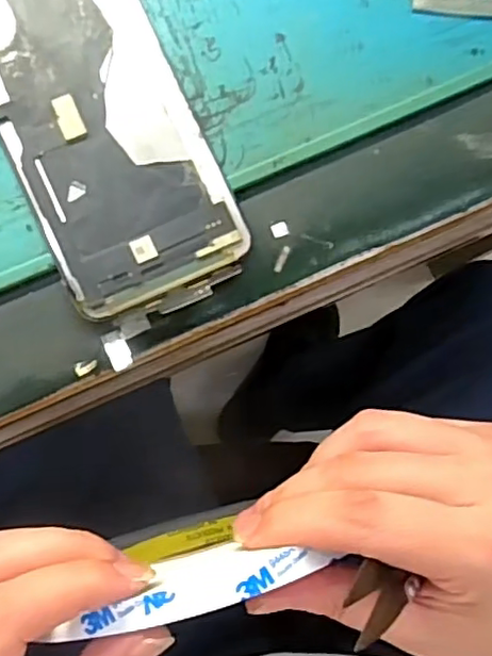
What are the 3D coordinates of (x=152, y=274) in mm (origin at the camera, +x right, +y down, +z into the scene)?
(-33, -18, 220)

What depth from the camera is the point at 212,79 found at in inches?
9.40

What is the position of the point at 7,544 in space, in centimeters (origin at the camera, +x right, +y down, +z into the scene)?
(-7.6, 6.9, 19.3)

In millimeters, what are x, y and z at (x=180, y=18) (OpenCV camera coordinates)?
(-25, -113, 242)

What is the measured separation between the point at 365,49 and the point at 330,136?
0.04m

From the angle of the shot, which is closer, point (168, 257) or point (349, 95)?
point (168, 257)

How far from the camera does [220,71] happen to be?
0.788 ft

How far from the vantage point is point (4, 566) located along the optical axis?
0.618 feet

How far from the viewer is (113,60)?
0.23 m

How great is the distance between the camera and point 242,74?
0.792 ft

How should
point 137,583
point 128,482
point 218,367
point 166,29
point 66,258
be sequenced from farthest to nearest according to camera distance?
1. point 218,367
2. point 128,482
3. point 166,29
4. point 66,258
5. point 137,583

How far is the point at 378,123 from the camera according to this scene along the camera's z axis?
246 millimetres

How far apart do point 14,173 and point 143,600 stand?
0.15 metres

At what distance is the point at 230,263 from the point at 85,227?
0.171 feet

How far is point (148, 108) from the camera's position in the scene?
0.23 metres

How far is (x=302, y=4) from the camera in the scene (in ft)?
0.82

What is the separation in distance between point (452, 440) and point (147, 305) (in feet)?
0.37

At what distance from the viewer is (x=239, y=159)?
236 millimetres

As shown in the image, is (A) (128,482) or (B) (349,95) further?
(A) (128,482)

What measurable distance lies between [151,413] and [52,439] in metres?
0.08

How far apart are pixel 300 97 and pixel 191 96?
0.133ft

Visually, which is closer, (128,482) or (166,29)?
(166,29)

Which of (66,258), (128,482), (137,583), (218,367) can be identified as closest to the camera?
(137,583)
